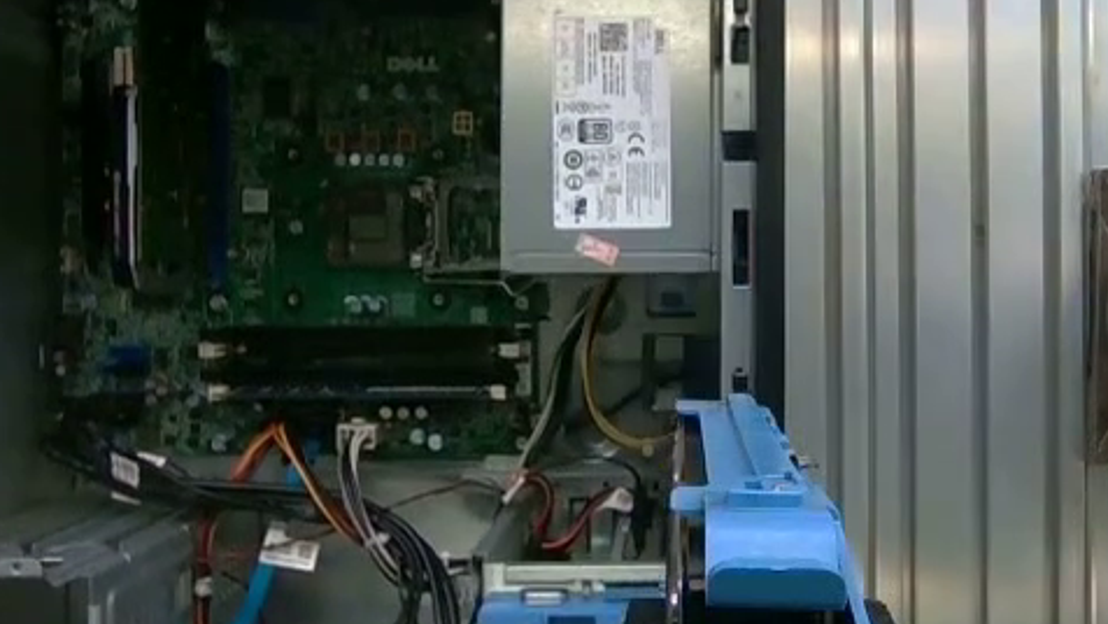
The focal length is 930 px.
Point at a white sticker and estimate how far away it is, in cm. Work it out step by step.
Location: (611, 103)
Edges: (612, 19), (612, 227)
Size in pixels = 227 − 19 = 208 px
Real size ≈ 7.5 cm
Depth = focal length × real size / size in pixels = 930 × 7.5 / 208 = 33.5 cm
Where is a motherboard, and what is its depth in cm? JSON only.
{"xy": [280, 231], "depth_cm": 47.3}
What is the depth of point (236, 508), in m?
0.422
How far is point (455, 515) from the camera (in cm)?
48.9
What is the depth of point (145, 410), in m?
0.469
